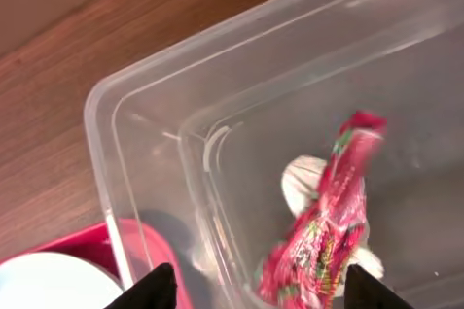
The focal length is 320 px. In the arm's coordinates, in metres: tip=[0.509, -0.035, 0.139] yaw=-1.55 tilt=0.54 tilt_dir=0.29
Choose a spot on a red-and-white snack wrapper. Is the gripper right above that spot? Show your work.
Red-and-white snack wrapper: at (321, 227)
Where the gripper would land: (289, 227)
Gap right in the image ≈ 0.021 m
Gap up in the image ≈ 0.007 m
Image right, in the arm's axes = (cos(yaw), sin(yaw)) = (cos(-1.55), sin(-1.55)) = (0.021, -1.000)
Image up, in the arm's axes = (-sin(yaw), cos(yaw)) = (1.000, 0.021)
Move = gap right × image right + gap up × image up = 0.021 × (0.021, -1.000) + 0.007 × (1.000, 0.021) = (0.007, -0.021) m
Target = tip + move = (0.509, -0.035) + (0.007, -0.021) = (0.516, -0.056) m
Length of the move = √(0.007² + (-0.021)²) = 0.022 m
Lined up (within 0.02 m)? 0.022 ≥ 0.02, so no
